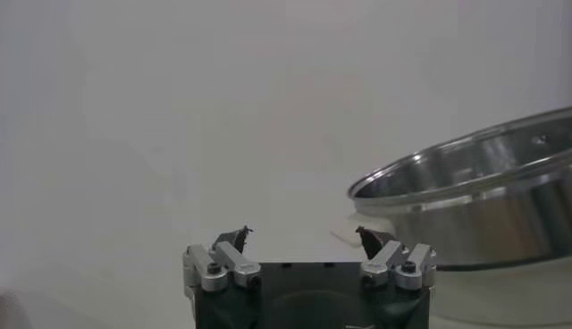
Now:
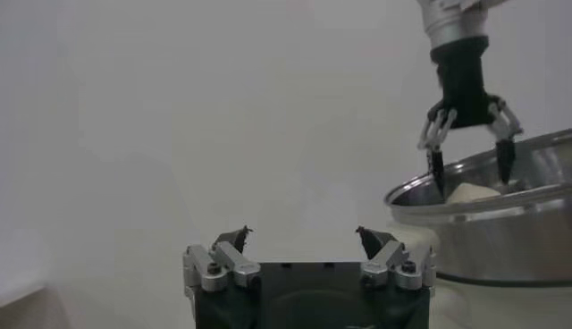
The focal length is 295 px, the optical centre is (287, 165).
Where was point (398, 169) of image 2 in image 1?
[363, 161]
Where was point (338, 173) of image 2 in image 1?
[305, 167]
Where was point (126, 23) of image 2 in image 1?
[75, 13]
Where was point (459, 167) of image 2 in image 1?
[418, 158]
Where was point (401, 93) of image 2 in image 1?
[365, 86]
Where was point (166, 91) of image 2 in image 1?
[124, 86]
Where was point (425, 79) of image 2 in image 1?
[387, 72]
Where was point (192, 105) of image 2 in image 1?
[153, 101]
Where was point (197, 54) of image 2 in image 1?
[155, 48]
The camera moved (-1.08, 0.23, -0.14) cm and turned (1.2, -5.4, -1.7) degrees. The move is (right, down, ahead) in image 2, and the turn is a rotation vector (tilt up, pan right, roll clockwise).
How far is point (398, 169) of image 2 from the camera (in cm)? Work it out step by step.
Match in image 1: (363, 161)
Lens distortion: small
Corrected for the turn = (363, 161) rotated by (-1.2, 5.4, 1.7) degrees = (393, 170)
Disparity in x = 393 - 398 = -5 px, too small to triangulate
Depth ≈ 60.9 cm
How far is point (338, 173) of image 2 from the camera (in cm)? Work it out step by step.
Match in image 1: (305, 167)
Lens distortion: small
Corrected for the turn = (305, 167) rotated by (-1.2, 5.4, 1.7) degrees = (333, 174)
Disparity in x = 333 - 338 = -5 px, too small to triangulate
Depth ≈ 60.2 cm
